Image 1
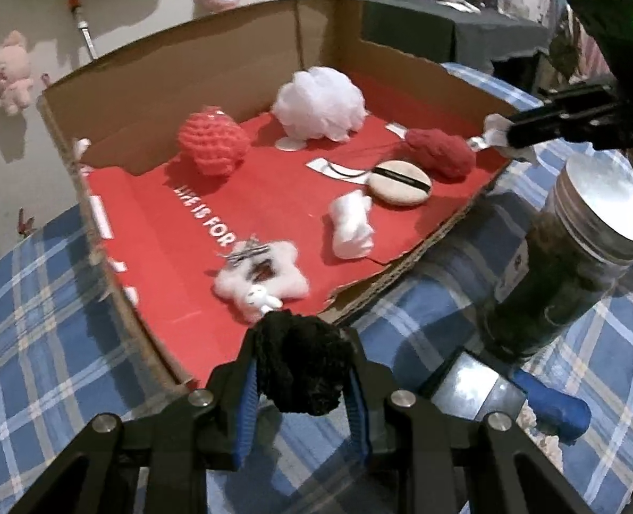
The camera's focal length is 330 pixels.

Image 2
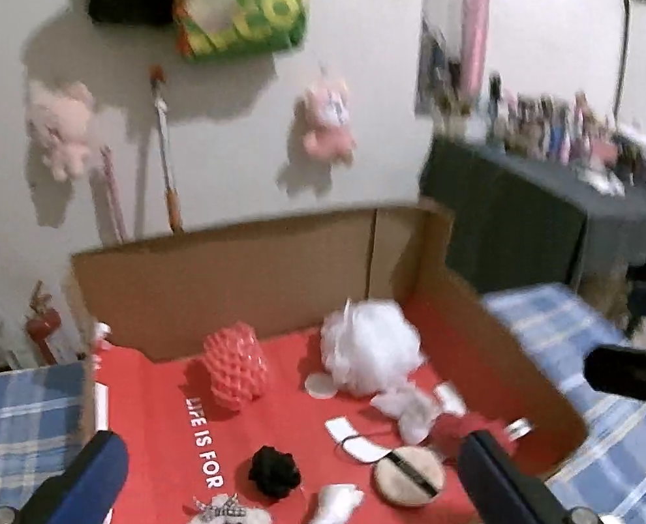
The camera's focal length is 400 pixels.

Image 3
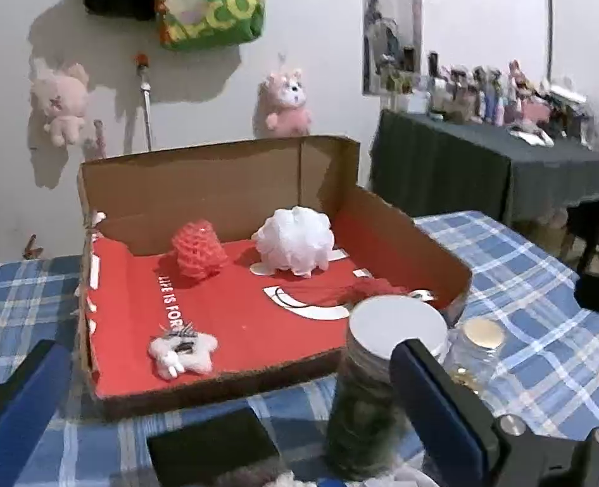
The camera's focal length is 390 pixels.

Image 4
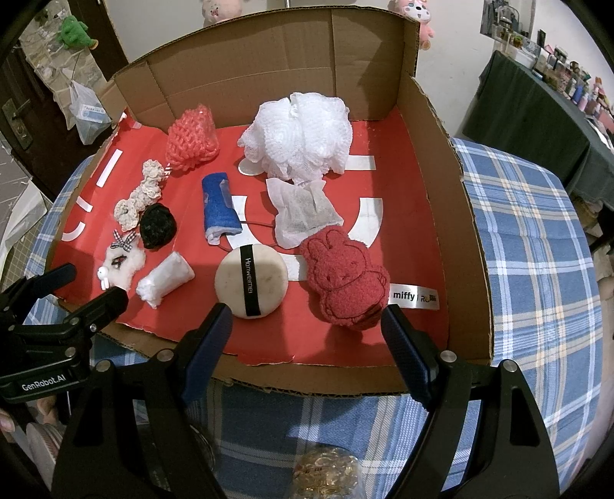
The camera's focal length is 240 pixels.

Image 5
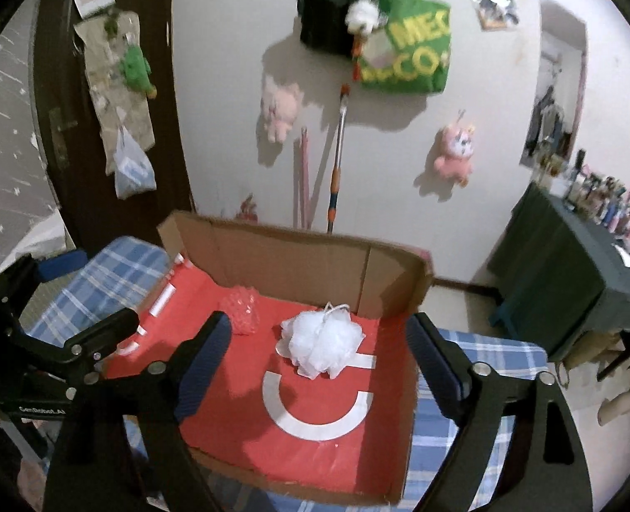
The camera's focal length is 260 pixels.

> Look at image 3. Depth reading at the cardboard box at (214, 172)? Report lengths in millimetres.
473
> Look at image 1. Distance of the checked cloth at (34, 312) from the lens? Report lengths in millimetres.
203
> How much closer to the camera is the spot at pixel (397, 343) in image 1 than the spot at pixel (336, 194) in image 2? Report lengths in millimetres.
1164
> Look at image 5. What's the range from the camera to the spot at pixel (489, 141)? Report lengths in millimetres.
810
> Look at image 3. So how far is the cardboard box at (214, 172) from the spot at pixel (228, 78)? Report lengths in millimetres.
894
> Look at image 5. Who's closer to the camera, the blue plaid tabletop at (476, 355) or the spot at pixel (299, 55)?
blue plaid tabletop at (476, 355)
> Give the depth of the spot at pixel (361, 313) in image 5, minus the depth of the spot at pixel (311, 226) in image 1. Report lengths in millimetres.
118
